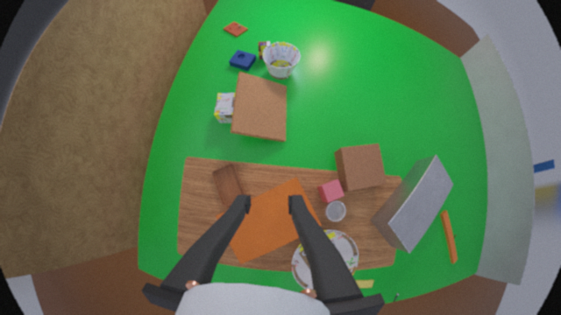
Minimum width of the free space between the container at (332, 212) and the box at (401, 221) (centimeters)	8
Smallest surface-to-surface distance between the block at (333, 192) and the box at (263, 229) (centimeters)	4
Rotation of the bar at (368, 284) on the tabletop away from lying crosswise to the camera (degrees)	11
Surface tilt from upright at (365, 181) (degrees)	90
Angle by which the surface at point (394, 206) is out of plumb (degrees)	0
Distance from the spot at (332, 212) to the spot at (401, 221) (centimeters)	17
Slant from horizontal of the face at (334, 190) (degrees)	0
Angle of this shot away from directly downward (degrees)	12
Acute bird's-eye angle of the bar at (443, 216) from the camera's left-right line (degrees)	63
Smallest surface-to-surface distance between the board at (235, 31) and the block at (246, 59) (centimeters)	9
